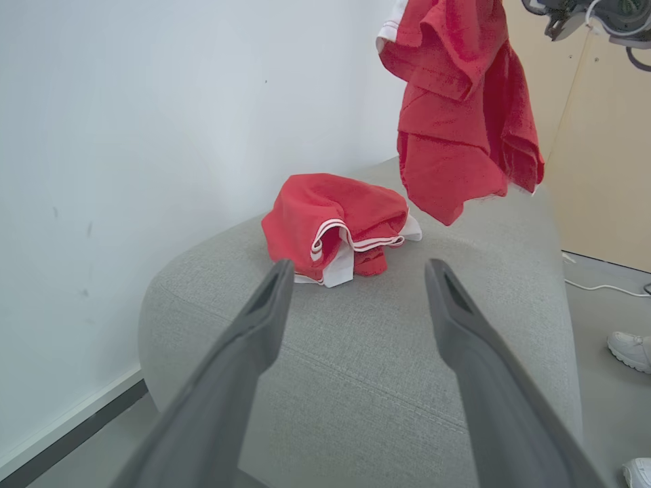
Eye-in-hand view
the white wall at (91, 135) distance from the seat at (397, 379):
50.4 cm.
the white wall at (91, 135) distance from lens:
46.8 cm.
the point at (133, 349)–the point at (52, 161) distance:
33.5 cm.
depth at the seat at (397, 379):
31.2 cm.
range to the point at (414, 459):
28.8 cm.
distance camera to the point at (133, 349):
60.0 cm.
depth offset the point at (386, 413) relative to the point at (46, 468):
-19.6 cm.
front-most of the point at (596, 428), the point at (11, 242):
The point at (11, 242).
